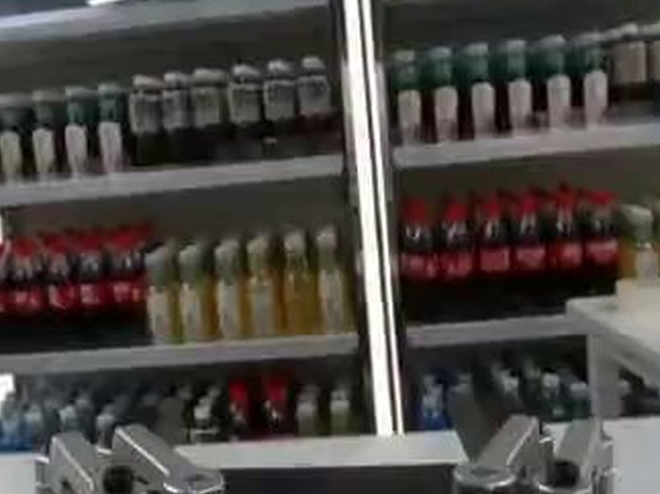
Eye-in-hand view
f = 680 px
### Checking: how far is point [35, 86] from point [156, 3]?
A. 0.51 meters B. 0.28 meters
A

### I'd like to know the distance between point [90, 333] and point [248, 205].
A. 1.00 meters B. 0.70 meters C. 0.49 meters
C

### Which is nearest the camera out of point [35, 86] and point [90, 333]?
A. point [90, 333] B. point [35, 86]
A

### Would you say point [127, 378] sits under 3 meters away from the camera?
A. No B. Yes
B

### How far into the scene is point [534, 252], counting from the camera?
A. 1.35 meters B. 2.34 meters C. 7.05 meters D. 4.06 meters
A

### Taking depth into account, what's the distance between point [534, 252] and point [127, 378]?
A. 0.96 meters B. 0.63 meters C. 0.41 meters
A

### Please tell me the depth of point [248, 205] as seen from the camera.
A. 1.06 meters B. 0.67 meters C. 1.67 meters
C

